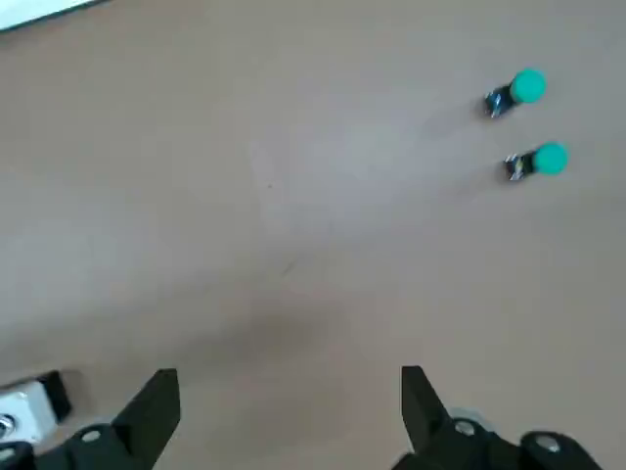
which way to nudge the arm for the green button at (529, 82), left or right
right
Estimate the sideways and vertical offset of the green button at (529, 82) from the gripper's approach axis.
right: 25.5 centimeters and up: 19.8 centimeters
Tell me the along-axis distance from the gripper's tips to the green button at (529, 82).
30.1 centimeters
